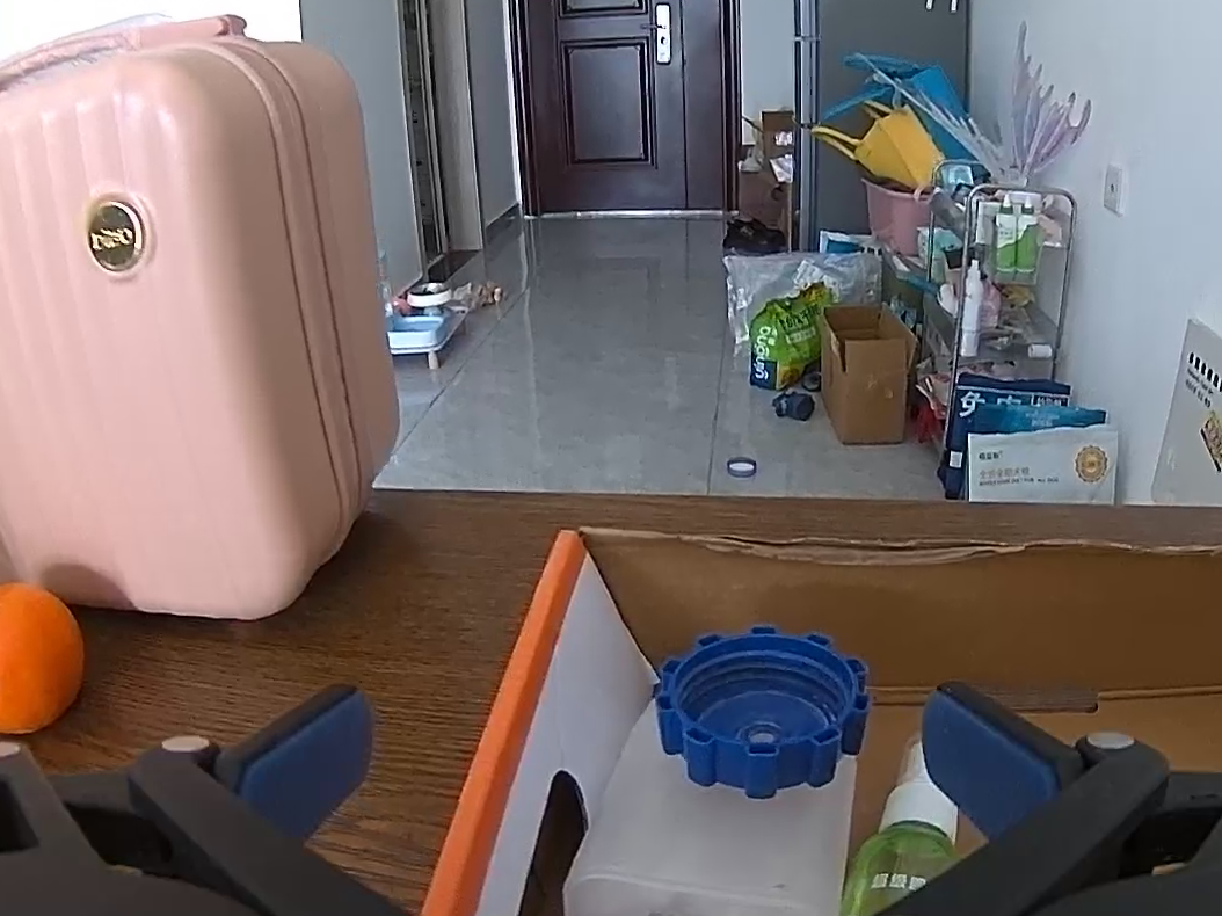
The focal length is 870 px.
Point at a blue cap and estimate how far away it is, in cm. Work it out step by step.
Position in the image: (759, 712)
Endpoints: (656, 695), (864, 728)
Span in pixels = sqrt((864 - 656)^2 + (728 - 695)^2) = 211 px
Physical span: about 5.3 cm
Depth = focal length * physical span / span in pixels = 870 * 5.3 / 211 = 21.9 cm
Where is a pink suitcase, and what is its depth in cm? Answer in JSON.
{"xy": [122, 247], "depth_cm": 25.1}
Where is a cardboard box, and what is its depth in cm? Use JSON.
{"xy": [870, 351], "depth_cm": 202.1}
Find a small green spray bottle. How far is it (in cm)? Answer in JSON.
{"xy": [915, 843], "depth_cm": 21.0}
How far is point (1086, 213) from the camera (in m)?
1.62
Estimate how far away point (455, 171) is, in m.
3.61
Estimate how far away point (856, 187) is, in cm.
259.3
